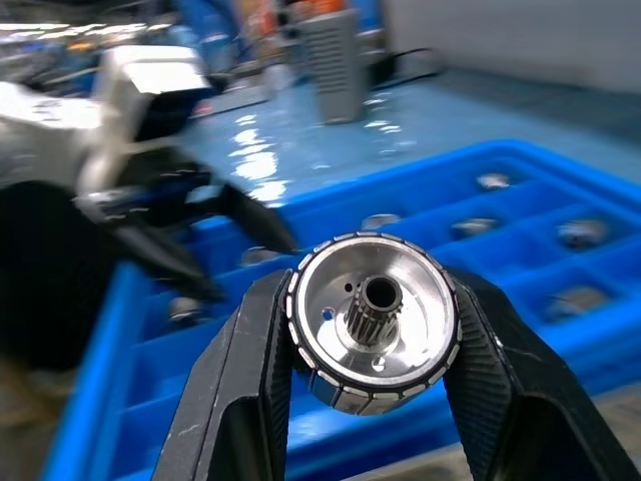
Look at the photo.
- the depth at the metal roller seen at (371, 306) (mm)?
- 71 millimetres
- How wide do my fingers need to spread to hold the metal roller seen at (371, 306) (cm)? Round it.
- 3 centimetres
